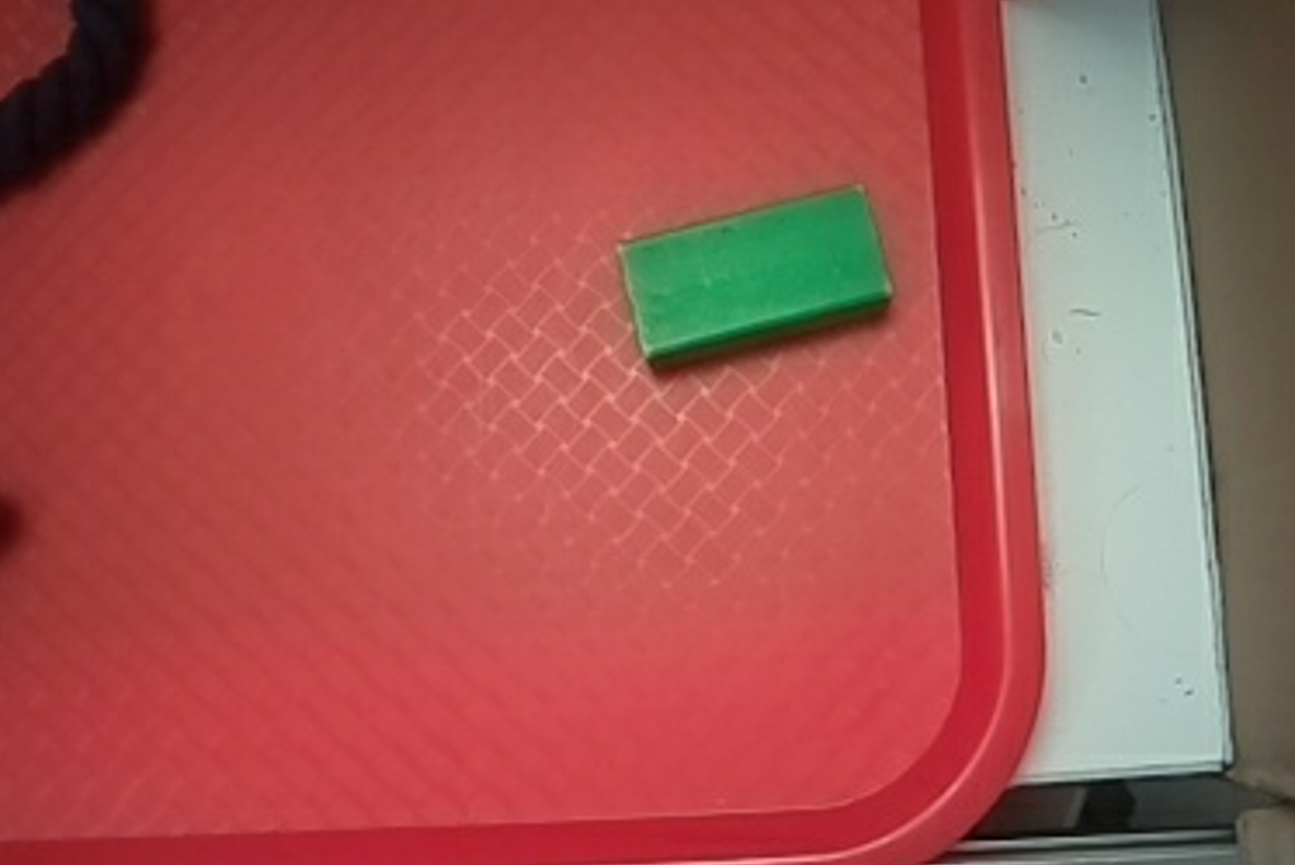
The overall length of the green block works out to 64 millimeters.
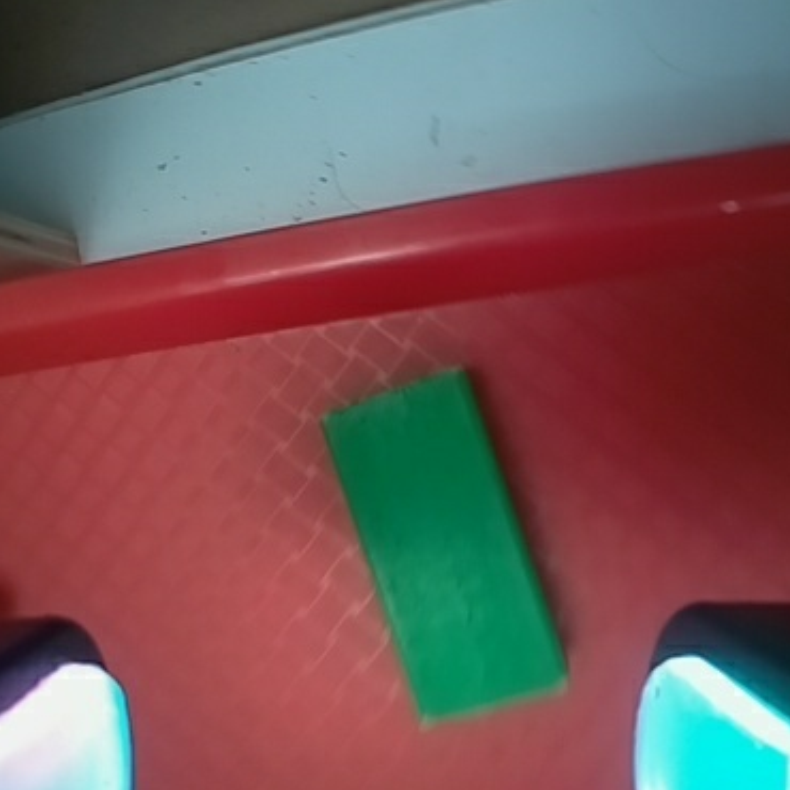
The overall length of the small flat matte green block works out to 65 millimeters.
